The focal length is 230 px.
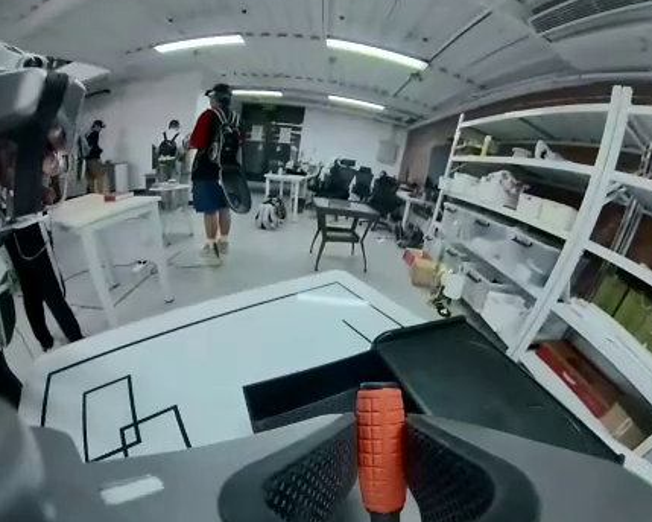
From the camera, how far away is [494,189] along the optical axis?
5.382 feet

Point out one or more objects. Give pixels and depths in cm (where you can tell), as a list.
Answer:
- screwdriver (380, 454)
- container (297, 396): 19.8 cm

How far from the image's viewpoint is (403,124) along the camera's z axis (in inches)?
209.72

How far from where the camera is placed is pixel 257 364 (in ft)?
0.902

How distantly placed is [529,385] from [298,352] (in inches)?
11.25

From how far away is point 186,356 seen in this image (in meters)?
0.273

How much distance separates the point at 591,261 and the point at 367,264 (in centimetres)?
229.3

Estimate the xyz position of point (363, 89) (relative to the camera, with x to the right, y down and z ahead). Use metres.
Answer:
(0.651, -3.820, 4.580)

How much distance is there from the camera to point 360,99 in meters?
4.712

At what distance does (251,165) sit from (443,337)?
7.129 metres

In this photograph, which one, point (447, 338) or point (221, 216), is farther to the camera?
point (221, 216)

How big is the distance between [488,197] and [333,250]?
1929 mm

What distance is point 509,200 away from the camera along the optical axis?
1607 millimetres

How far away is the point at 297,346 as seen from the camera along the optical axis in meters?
0.309

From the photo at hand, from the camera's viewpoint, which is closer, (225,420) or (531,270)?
(225,420)

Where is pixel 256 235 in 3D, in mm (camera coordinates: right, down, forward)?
(-975, -367, 3283)

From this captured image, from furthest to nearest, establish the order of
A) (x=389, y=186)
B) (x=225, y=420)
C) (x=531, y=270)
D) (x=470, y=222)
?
(x=389, y=186)
(x=470, y=222)
(x=531, y=270)
(x=225, y=420)

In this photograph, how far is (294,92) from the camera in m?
5.026
